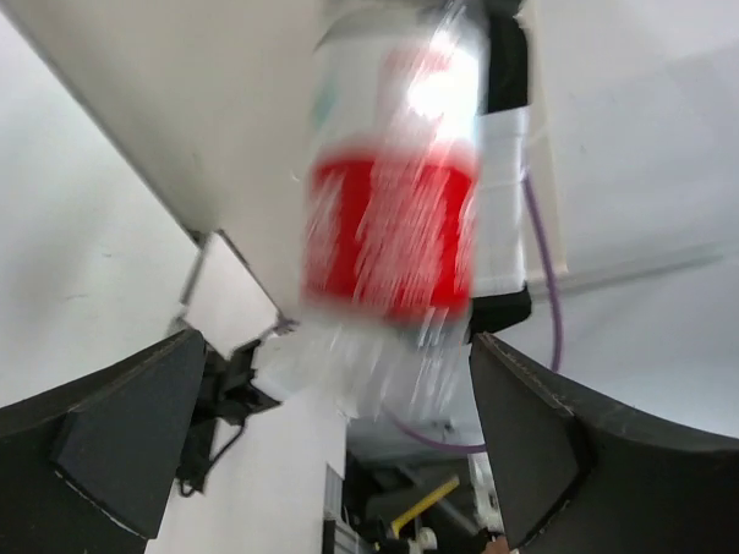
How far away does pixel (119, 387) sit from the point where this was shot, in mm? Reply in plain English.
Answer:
The distance from the camera to pixel (119, 387) comes out to 96 mm.
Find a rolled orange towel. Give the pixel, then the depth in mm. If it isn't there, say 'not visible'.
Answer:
not visible
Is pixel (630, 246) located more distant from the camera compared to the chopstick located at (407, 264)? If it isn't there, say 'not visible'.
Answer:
not visible
